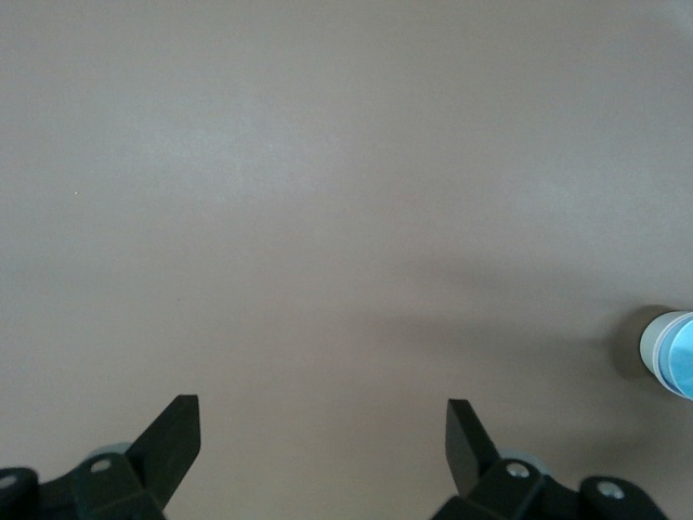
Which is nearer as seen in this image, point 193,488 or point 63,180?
point 63,180

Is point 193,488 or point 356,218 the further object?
point 193,488

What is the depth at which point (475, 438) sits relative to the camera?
0.122 meters

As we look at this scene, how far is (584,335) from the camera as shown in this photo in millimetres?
591

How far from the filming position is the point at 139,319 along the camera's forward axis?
1.981 ft

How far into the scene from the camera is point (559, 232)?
0.577 metres

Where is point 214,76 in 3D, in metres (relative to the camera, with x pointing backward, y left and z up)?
(-0.564, 0.183, 0.255)

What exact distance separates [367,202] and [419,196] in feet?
0.235

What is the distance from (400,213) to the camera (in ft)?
1.901

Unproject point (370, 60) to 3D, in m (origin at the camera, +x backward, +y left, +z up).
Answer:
(-0.558, -0.028, 0.273)

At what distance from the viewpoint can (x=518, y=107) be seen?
0.561 metres

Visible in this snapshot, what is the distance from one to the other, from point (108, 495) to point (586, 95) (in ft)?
2.148

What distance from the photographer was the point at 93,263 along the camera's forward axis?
1.957 ft

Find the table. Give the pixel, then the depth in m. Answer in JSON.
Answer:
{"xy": [323, 433], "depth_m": 0.613}

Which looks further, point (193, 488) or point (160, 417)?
point (193, 488)

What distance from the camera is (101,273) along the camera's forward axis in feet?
1.962

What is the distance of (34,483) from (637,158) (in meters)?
0.686

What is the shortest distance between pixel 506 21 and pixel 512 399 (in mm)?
518
